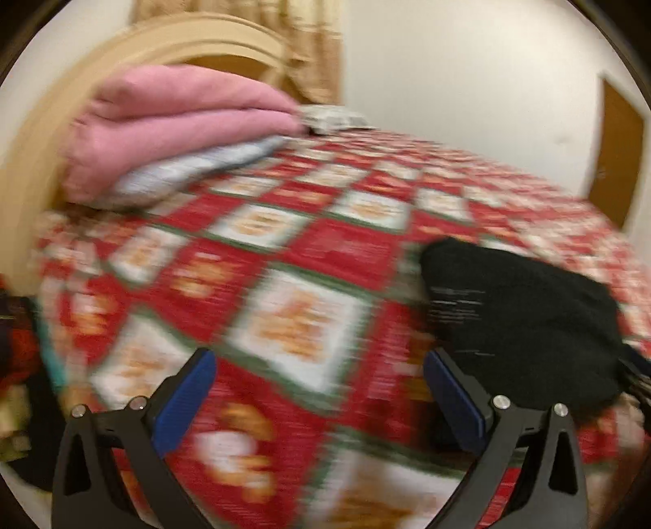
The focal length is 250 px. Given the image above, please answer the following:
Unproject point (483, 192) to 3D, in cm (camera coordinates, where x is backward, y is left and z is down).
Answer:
(-44.6, -37.1, -19.1)

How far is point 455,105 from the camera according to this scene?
1478mm

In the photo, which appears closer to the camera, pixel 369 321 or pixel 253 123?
pixel 369 321

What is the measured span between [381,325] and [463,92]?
230.3 cm

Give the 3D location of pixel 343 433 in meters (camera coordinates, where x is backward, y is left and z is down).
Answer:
(-0.115, -0.014, 0.084)

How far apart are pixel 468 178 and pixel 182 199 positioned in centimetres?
66.1

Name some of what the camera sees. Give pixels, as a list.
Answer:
- pants [520, 316]

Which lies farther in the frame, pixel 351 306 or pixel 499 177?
pixel 499 177

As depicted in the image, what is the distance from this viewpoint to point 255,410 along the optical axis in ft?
0.40

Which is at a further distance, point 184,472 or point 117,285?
point 117,285

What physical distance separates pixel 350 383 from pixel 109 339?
0.20m

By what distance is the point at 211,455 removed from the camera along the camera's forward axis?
101mm

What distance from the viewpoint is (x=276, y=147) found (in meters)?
0.53

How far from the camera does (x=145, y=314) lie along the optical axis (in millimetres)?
168

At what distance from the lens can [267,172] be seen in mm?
420

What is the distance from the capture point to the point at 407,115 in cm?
170.2

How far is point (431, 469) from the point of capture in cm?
9.5

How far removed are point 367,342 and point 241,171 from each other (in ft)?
1.33
